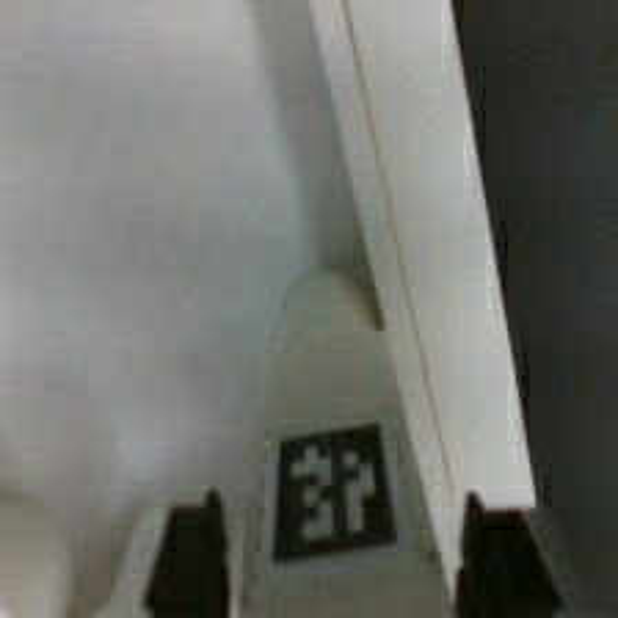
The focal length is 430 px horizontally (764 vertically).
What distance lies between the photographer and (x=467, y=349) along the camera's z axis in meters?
0.114

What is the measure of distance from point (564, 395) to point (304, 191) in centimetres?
9.7

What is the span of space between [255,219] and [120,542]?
83 millimetres

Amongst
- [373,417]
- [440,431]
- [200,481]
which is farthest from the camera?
[200,481]

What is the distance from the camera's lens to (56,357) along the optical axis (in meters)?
0.140

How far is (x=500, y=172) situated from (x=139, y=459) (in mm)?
128

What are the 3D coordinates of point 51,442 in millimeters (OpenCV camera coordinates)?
(-88, 26, 146)

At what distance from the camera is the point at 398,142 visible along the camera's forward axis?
0.336ft

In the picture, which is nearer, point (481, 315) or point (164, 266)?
point (481, 315)

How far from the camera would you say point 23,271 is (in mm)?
134

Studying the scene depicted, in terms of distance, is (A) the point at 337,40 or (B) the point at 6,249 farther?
(B) the point at 6,249

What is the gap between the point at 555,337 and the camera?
145 millimetres

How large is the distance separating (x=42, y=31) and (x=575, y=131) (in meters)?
0.154

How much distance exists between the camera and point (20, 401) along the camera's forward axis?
0.469ft

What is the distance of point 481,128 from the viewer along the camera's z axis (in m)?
0.130

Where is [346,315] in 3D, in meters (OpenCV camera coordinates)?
(0.009, 0.002, 0.118)

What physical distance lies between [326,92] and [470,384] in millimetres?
60

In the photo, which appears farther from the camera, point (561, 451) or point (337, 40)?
point (561, 451)

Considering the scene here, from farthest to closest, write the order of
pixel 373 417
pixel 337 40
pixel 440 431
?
pixel 440 431
pixel 337 40
pixel 373 417

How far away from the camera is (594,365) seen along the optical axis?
5.79 inches

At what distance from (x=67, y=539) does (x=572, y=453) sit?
0.586 ft

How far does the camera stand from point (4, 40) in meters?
0.120

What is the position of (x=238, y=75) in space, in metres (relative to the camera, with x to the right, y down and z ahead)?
(-0.021, -0.036, 0.123)
